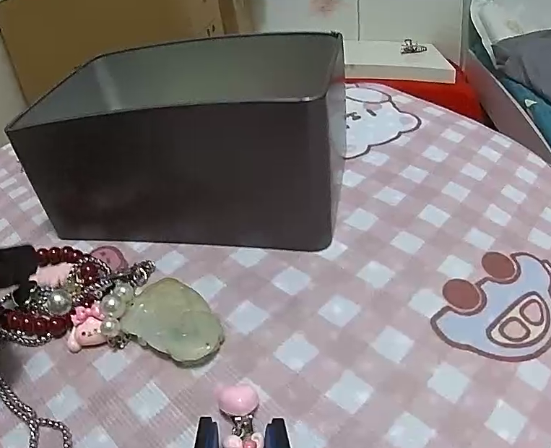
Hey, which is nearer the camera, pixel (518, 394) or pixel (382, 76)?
Pixel (518, 394)
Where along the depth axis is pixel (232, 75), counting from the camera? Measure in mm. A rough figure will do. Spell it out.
Two hundred thirty-nine millimetres
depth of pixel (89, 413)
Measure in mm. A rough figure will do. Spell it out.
One hundred thirty-four millimetres
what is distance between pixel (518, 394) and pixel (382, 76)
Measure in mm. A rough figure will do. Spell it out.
One thousand two hundred seventy-four millimetres
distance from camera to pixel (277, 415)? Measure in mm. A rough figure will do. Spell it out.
One hundred thirty millimetres
